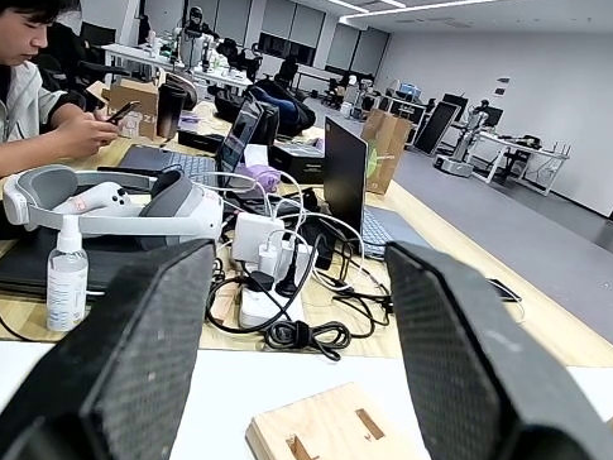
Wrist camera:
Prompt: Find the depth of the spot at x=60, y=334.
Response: 42.7cm.

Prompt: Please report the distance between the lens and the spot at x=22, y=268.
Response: 48.4cm.

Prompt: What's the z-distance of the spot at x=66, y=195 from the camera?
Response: 60.8cm.

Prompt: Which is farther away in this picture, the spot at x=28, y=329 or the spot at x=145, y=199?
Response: The spot at x=145, y=199.

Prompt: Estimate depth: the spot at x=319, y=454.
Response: 35.1cm.

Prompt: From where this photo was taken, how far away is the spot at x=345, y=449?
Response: 36.4cm.

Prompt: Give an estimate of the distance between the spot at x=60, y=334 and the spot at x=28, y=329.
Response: 3.5cm.

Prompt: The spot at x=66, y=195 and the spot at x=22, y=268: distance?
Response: 16.4cm.

